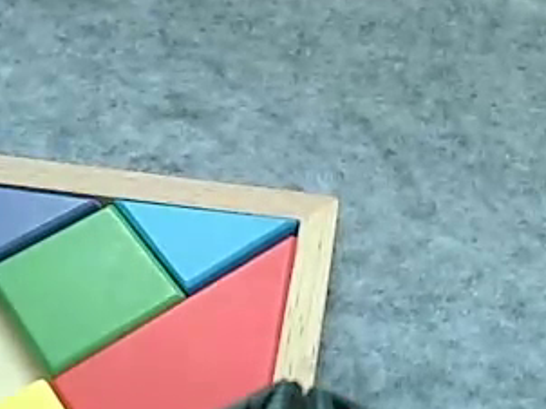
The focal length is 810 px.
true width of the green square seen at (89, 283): 3.3 cm.
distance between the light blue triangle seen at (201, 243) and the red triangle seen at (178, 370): 3.5 cm.
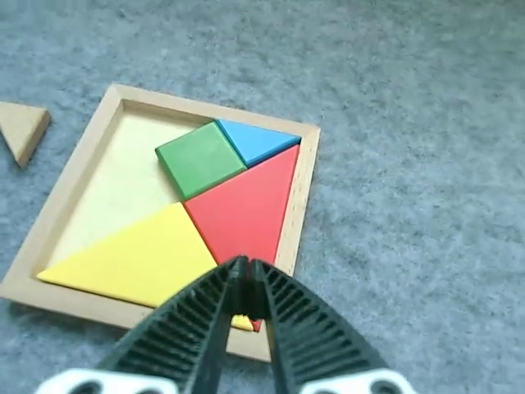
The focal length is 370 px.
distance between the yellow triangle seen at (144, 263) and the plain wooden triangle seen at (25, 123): 10.3 cm.
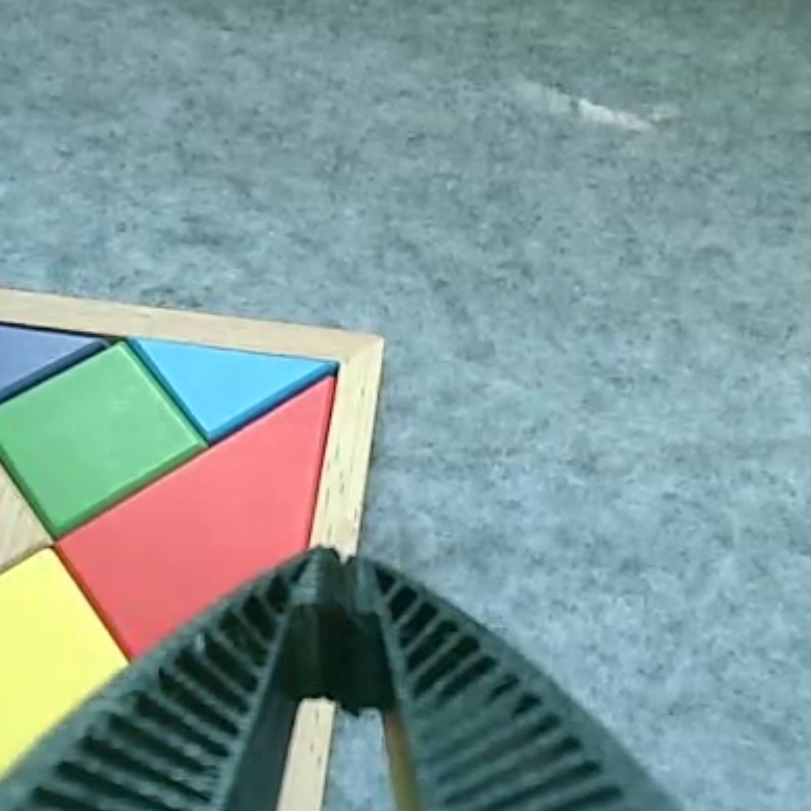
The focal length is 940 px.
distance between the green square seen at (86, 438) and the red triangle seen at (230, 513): 3.5 cm.
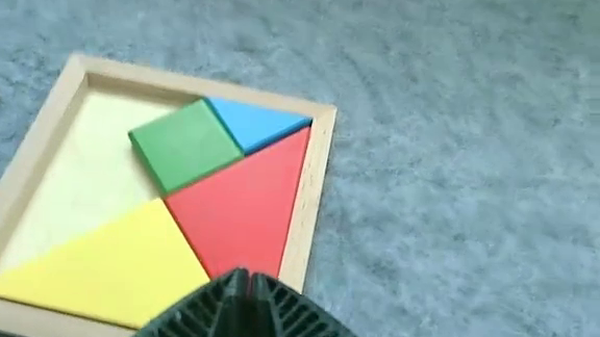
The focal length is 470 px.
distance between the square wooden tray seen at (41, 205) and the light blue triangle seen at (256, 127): 8.9 cm.
